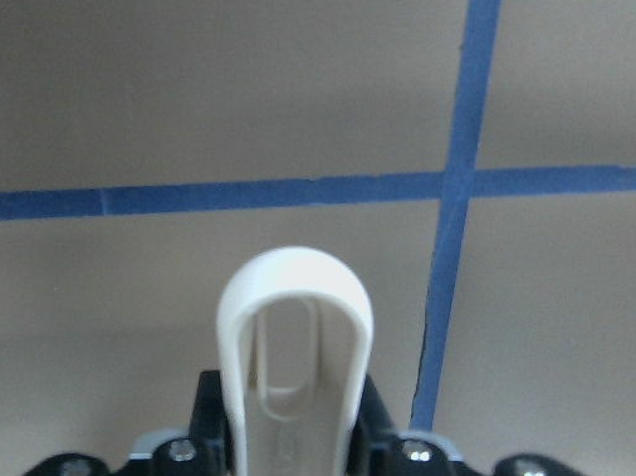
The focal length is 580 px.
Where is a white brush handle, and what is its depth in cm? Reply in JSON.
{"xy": [292, 425], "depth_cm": 15.5}
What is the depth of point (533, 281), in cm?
21.5
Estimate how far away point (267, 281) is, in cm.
13.0
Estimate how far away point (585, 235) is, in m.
0.208
